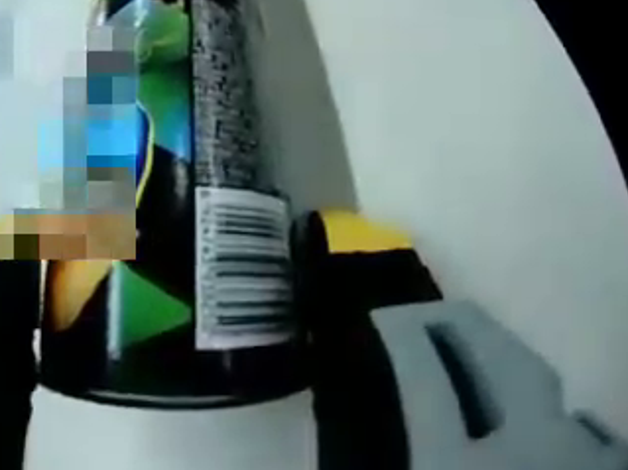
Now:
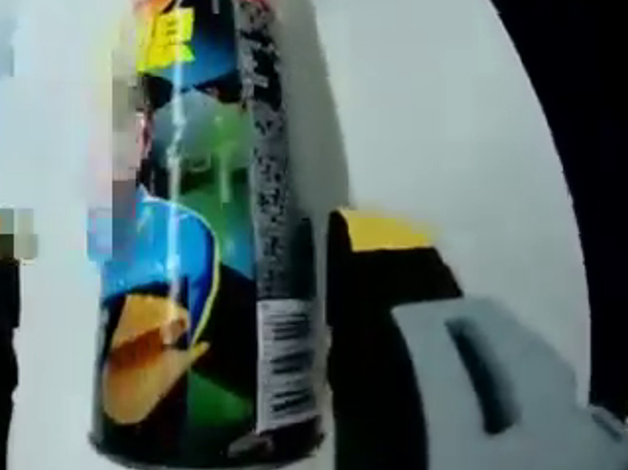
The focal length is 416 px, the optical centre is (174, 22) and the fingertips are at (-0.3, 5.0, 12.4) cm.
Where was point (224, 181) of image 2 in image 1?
[167, 70]
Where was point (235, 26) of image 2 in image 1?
out of view
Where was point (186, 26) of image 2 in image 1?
out of view
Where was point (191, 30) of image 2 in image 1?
out of view
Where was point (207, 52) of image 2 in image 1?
out of view
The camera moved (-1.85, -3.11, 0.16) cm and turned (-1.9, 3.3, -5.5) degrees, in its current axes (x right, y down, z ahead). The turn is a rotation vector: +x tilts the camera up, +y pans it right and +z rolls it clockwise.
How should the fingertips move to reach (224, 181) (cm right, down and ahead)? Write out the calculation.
In image 1: (167, 70)
Lens distortion: small
Corrected for the turn = (167, 70) rotated by (1.9, -3.3, 5.5) degrees = (139, 54)
Disparity in y = 54 - 181 = -127 px
Pixels from centre = 54 - 22 = 32 px
Depth = (focal length × move down - pixels from centre × move ahead) / disparity = (416 × (-3.11) - 32 × 0.16) / (-127) = (-1293.76 - 5.12) / (-127) = -1298.88 / (-127) = 10.2 cm
Right of the camera ≈ 1.3 cm
Down from the camera ≈ 4.2 cm
Offset = (right, down, depth) - fingertips = (1.3, 4.2, 10.2) - (-0.3, 5.0, 12.4) = (1.6, -0.8, -2.2) cm
Between the fingers? yes
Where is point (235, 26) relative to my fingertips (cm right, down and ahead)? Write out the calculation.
In image 1: out of view, so can't triangulate
Estimated depth ≈ 14.0 cm
Right of the camera = (x - centre x) × depth / focal length = (235 - 174) × 14.0 / 416 = 2.1 cm
Down from the camera = (y - centre y) × depth / focal length = (26 - 22) × 14.0 / 416 = 0.1 cm
Offset = (right, down, depth) - fingertips = (2.1, 0.1, 14.0) - (-0.3, 5.0, 12.4) = (2.4, -4.9, 1.6) cm
Between the fingers? no
